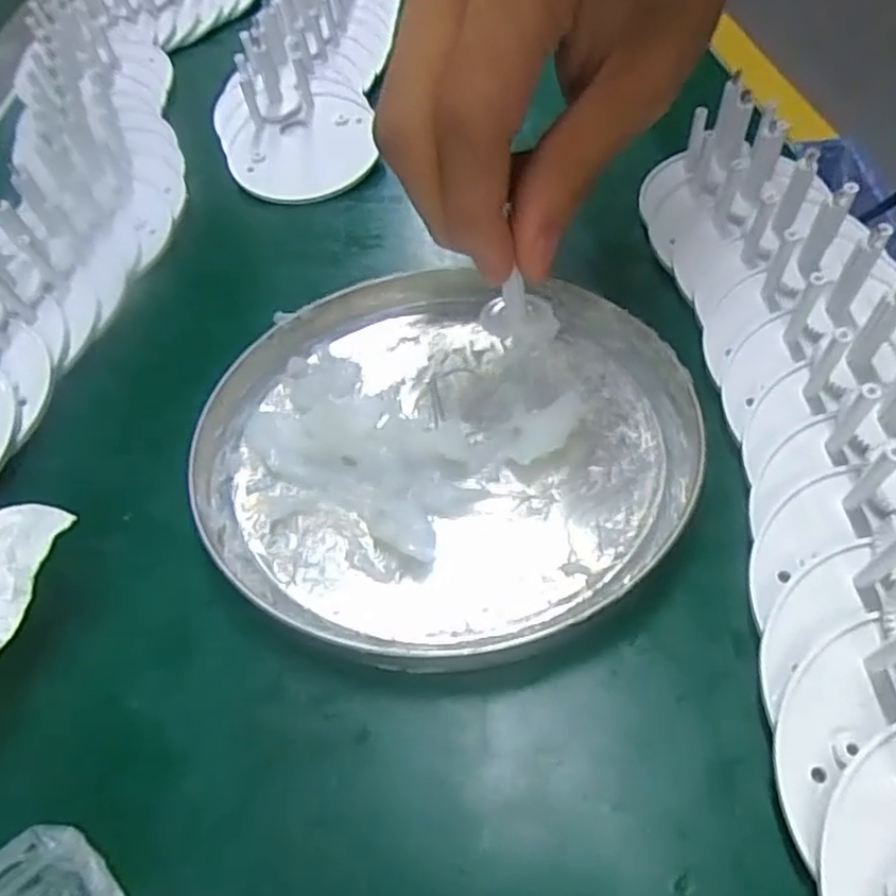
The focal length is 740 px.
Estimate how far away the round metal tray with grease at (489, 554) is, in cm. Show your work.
Edge pixels: (188, 471), (705, 471)
Real span ≈ 13.6 cm
Span in the image = 705 - 188 = 517 px
Distance from the camera = focal length * real span / span in the image = 740 * 13.6 / 517 = 19.5 cm
